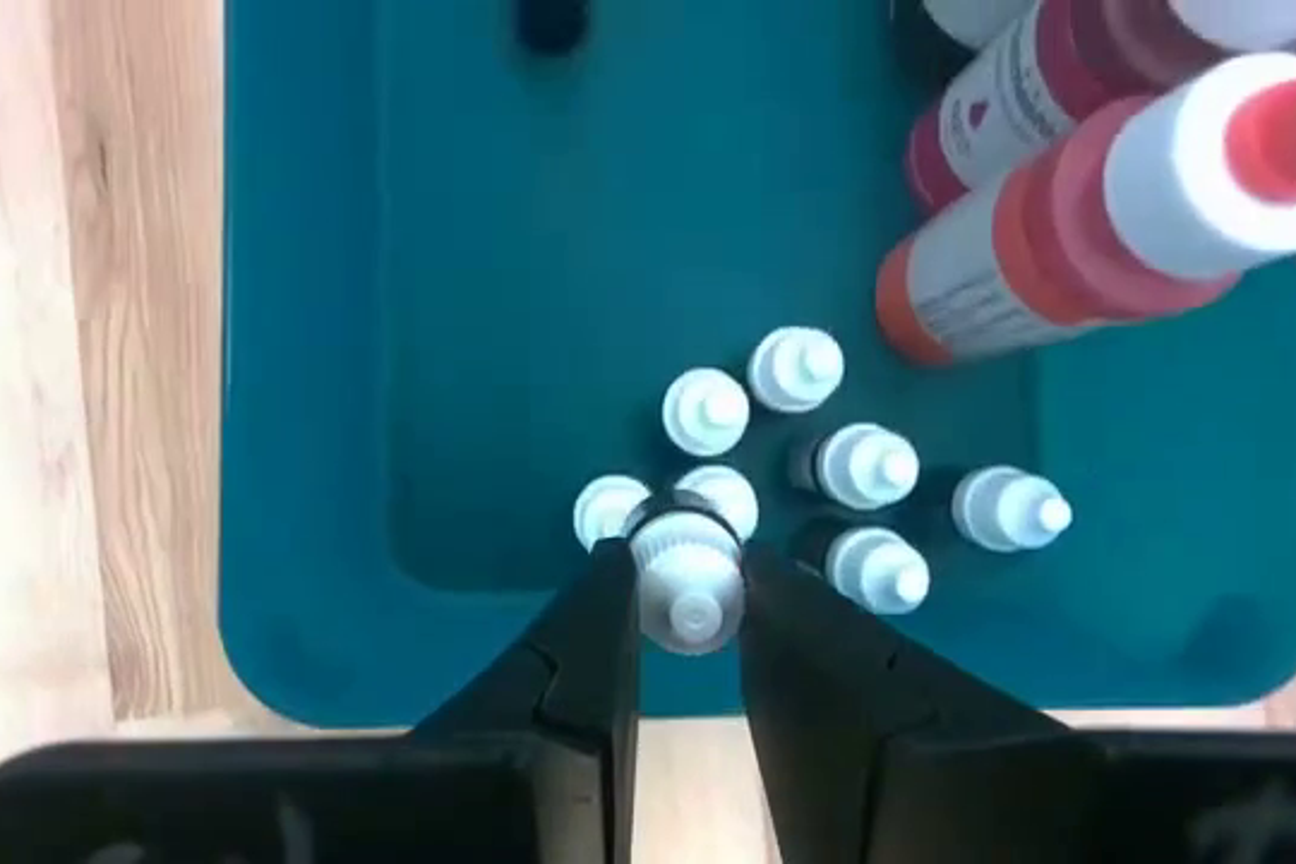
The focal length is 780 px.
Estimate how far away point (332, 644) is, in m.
0.15
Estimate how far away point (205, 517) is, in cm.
19.7
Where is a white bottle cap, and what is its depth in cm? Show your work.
Pixel: (1009, 505)
Opposite edges: (1012, 469), (1012, 550)
Size in the image = 550 - 469 = 81 px
Actual size ~ 1.7 cm
Distance from the camera = focal length * actual size / size in the image = 780 * 1.7 / 81 = 16.4 cm
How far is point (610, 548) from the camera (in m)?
0.10
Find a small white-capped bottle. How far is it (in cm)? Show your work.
Pixel: (855, 466)
Opposite edges: (840, 503), (870, 425)
Size in the image = sqrt((870 - 840)**2 + (503 - 425)**2) = 84 px
Actual size ~ 1.8 cm
Distance from the camera = focal length * actual size / size in the image = 780 * 1.8 / 84 = 16.7 cm
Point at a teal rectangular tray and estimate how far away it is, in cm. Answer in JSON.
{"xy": [536, 231], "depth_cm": 20.2}
